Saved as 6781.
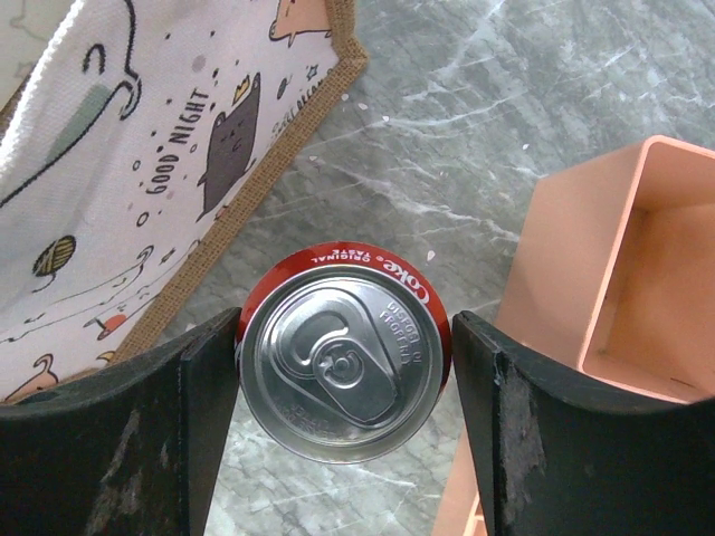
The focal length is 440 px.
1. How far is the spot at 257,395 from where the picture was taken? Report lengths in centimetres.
11.5 centimeters
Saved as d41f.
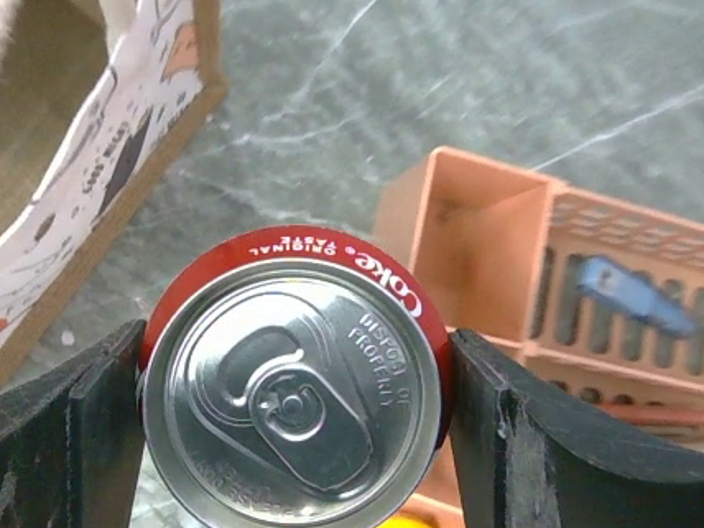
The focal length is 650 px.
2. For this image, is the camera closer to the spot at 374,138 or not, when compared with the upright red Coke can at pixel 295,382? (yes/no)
no
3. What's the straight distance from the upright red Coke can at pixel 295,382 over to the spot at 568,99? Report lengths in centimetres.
36.8 centimeters
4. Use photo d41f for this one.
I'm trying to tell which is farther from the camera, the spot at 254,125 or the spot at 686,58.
the spot at 686,58
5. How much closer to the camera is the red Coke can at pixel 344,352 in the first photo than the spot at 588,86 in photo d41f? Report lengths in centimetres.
31.4 centimeters
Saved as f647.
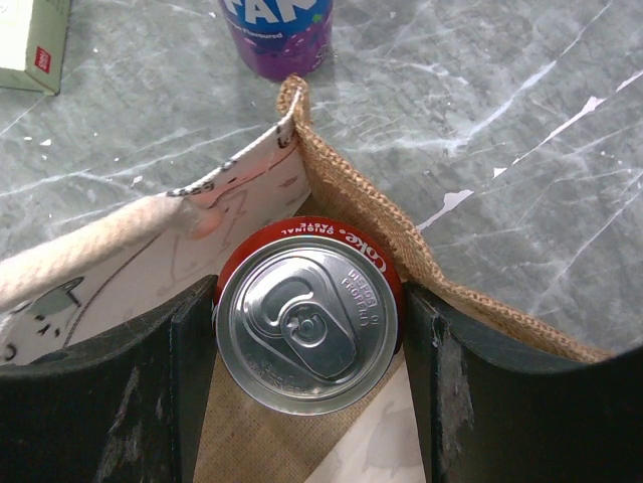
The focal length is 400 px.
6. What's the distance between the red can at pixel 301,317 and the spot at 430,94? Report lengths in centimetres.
21.7 centimeters
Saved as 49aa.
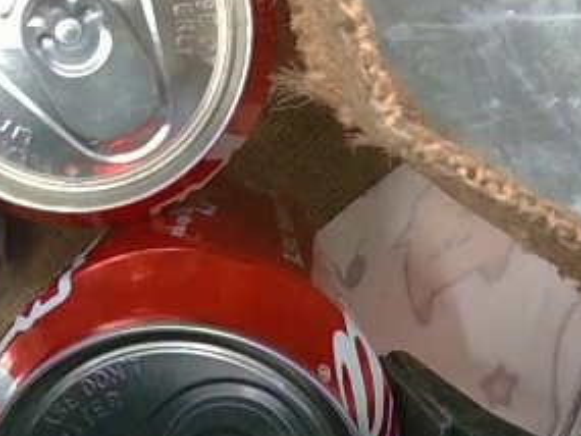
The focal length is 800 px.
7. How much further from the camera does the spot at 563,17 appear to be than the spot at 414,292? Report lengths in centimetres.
7.4 centimeters
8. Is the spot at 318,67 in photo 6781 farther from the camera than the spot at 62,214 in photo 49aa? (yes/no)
yes
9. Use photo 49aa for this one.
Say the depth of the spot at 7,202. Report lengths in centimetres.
12.1 centimeters
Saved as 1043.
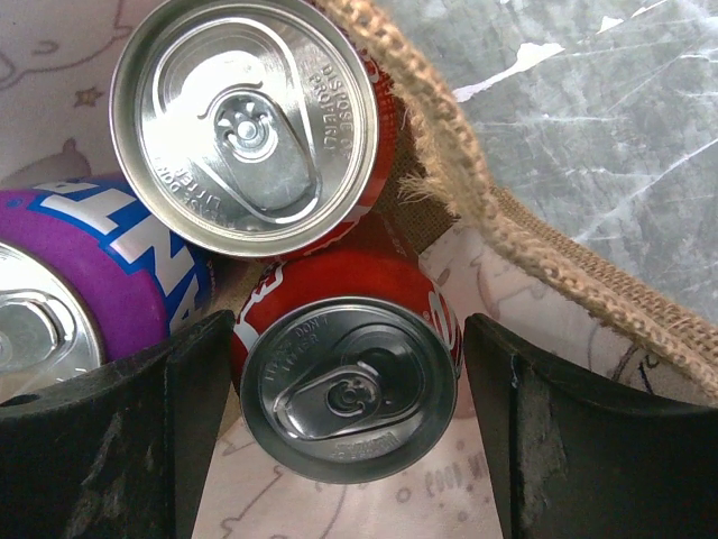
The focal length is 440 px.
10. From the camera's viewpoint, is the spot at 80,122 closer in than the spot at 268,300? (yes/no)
no
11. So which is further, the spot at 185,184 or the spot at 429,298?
the spot at 429,298
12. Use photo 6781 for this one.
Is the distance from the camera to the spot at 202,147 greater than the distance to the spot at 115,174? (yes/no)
yes
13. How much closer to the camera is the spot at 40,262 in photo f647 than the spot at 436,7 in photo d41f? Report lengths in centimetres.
32.3 centimeters
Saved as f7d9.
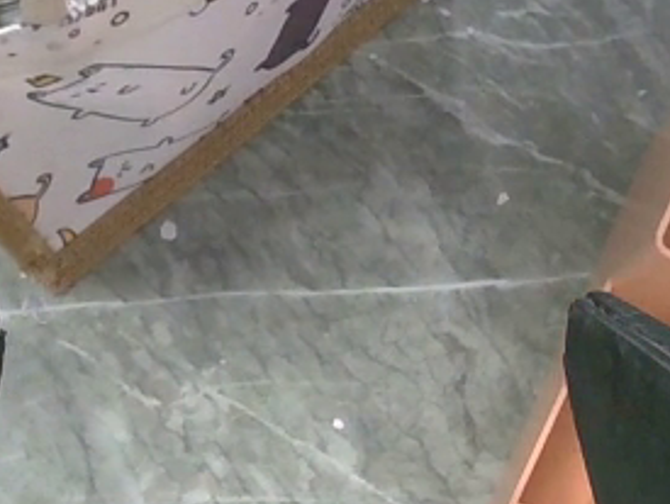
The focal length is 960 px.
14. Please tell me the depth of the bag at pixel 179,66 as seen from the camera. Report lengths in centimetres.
28.6 centimeters
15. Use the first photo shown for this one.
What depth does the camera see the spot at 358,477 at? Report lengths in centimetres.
23.5 centimeters
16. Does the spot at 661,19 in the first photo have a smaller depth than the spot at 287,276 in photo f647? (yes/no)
no
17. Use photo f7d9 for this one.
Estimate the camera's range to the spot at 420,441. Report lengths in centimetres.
35.4 centimeters
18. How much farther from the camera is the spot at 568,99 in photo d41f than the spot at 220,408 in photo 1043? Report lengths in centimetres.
30.1 centimeters
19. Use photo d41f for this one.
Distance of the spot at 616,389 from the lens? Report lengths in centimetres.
40.7 centimeters
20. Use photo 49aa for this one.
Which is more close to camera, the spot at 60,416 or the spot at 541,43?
the spot at 60,416
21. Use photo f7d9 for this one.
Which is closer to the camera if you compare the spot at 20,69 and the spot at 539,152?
the spot at 20,69
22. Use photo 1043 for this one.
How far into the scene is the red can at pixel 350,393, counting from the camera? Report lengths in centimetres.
10.8 centimeters
